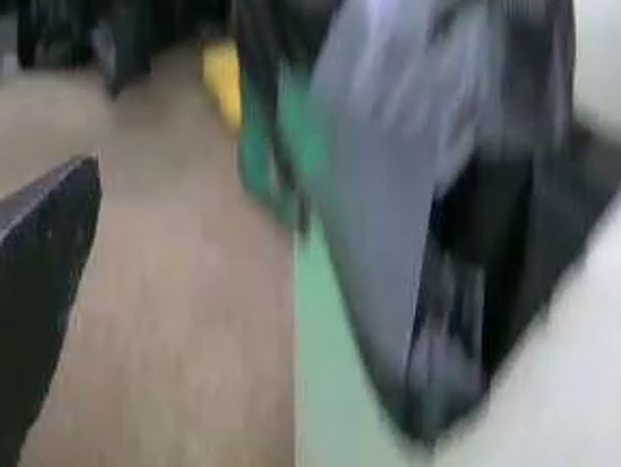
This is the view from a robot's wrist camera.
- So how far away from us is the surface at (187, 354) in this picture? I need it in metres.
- 0.539 m
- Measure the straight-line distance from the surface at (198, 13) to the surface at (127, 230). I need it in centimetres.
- 29.2 cm
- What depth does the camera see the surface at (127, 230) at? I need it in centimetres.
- 63.2 cm
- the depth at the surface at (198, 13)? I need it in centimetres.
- 84.3 cm
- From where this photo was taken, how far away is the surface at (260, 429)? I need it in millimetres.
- 496 mm
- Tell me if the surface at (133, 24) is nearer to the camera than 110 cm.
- Yep
